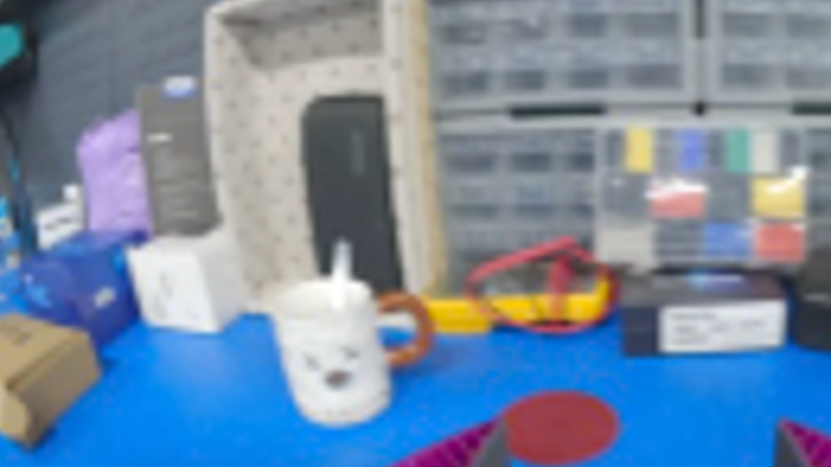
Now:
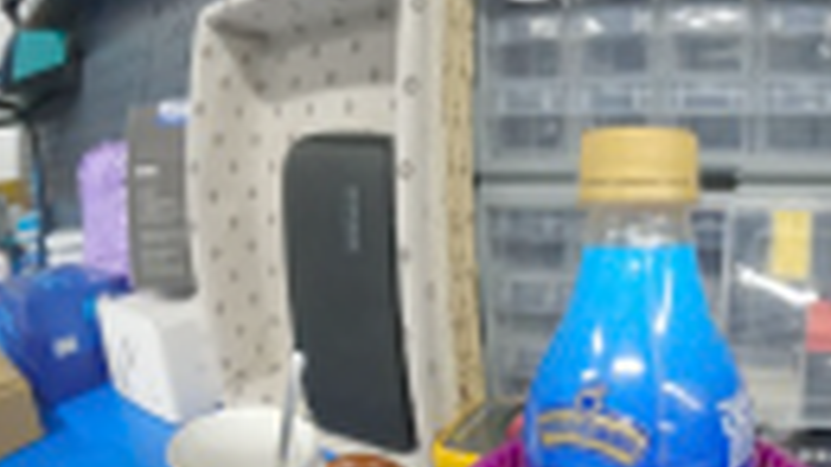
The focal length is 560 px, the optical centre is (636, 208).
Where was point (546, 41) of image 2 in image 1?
[475, 20]
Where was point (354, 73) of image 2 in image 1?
[337, 48]
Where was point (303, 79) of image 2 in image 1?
[293, 53]
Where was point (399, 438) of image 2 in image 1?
hidden
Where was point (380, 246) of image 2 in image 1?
[376, 168]
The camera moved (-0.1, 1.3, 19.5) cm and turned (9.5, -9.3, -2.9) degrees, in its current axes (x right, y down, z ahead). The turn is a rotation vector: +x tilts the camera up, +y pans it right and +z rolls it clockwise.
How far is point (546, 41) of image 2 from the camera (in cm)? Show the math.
Match in image 1: (475, 20)
Lens distortion: too large to triangulate
Depth ≈ 37.8 cm
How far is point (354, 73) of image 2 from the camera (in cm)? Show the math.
Match in image 1: (337, 48)
Lens distortion: too large to triangulate
Depth ≈ 39.4 cm
